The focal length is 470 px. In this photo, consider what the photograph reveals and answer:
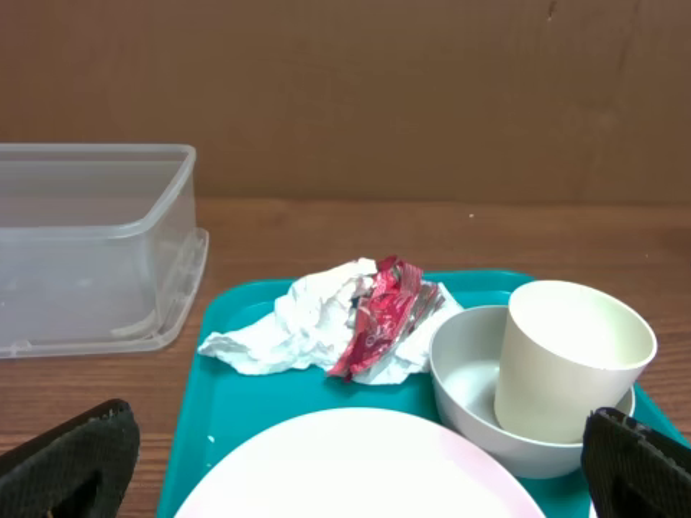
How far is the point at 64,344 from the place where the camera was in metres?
0.354

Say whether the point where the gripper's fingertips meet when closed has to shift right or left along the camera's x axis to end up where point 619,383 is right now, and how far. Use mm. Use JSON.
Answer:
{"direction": "right", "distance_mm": 138}

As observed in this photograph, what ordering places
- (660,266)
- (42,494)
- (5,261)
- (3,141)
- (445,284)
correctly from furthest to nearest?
1. (3,141)
2. (660,266)
3. (445,284)
4. (5,261)
5. (42,494)

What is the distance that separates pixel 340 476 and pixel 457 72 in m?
0.454

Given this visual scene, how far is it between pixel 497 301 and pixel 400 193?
0.800ft

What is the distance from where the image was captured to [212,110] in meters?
0.555

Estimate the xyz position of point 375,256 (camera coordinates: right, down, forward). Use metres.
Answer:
(0.031, -0.002, 0.487)

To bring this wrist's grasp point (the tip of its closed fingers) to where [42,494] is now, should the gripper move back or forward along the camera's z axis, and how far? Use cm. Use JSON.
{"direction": "back", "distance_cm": 2.5}

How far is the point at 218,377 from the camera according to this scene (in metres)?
0.333

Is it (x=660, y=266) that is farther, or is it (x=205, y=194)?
(x=205, y=194)

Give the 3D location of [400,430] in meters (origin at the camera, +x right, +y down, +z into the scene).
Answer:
(0.033, 0.101, 0.273)

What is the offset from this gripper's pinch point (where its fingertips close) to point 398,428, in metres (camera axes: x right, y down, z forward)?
(0.028, 0.066, 0.179)

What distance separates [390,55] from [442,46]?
0.059m

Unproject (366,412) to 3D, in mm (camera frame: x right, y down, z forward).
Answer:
(13, 92, 279)

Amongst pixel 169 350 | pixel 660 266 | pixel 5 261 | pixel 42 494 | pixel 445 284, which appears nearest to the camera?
pixel 42 494

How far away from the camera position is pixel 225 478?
0.814 ft

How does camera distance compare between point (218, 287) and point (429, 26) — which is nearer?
point (218, 287)

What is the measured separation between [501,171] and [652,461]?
0.566 m

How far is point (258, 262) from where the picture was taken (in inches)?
18.58

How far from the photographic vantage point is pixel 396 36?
1.689ft

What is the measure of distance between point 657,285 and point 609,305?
236 millimetres

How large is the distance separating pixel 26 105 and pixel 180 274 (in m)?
0.329

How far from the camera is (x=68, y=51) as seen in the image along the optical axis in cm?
52.3

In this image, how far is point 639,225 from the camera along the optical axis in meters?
0.569

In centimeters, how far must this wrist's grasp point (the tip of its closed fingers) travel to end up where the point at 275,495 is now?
18.7

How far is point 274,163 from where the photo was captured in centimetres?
58.8

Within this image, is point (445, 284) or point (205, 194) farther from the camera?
point (205, 194)
